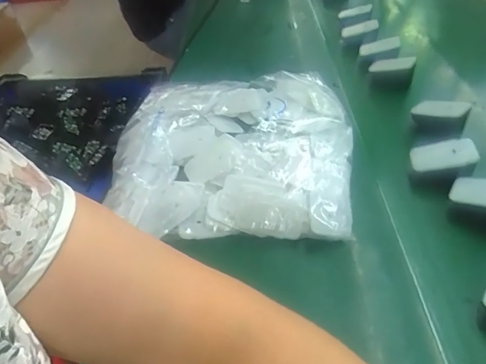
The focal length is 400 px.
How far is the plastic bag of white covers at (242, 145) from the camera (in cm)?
50.7
